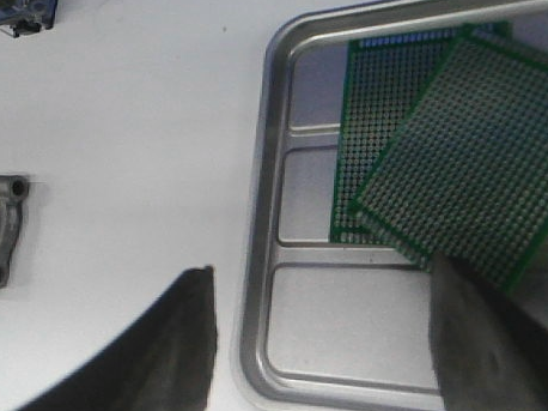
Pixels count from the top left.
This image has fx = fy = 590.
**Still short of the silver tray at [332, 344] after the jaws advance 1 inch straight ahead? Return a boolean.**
True

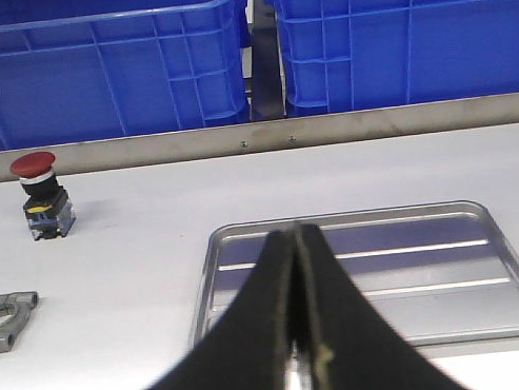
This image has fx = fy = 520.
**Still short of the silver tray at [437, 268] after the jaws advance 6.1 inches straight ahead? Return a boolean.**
True

